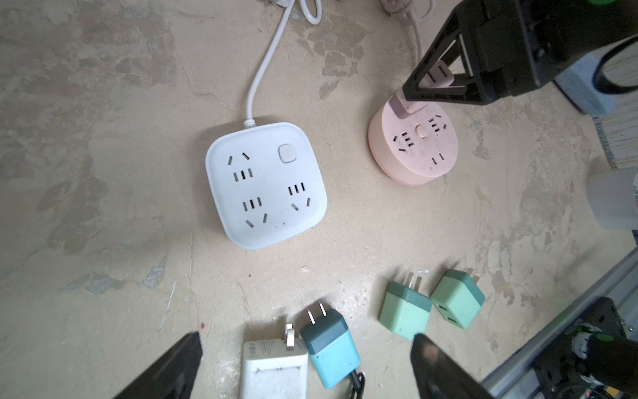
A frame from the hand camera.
Find the distance between the white power strip at (266,186) and the camera. (Unit: millimeters) Just the number. -> 197
What distance is point (41,140) from the camera at? (Unit: millimeters) Just the number. -> 181
Camera-to-point (338,136) range? (Unit: millimeters) Just the number. -> 258
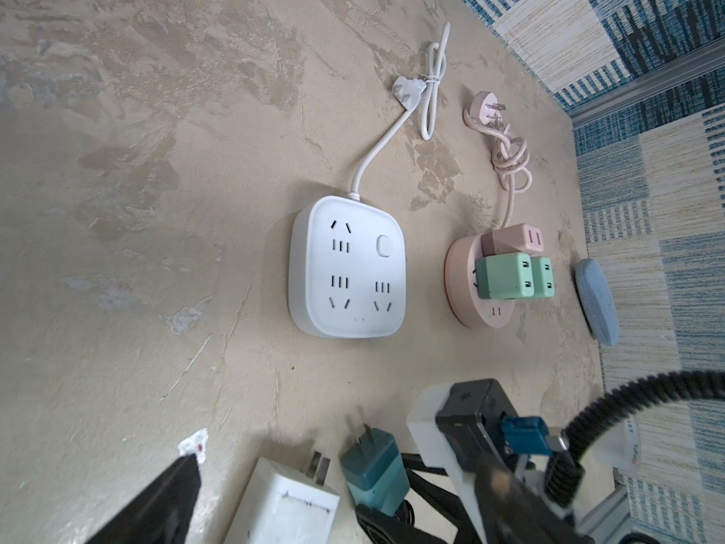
Find the distance between point (234,277) and the camera. (Unit: millimeters) Just the number. -> 200
What distance is the white charger at (283,503) from the camera at? (Unit: millimeters) Just the number. -> 174
Camera-to-teal plug at (374,466) range? (Unit: millimeters) Just the number. -> 224
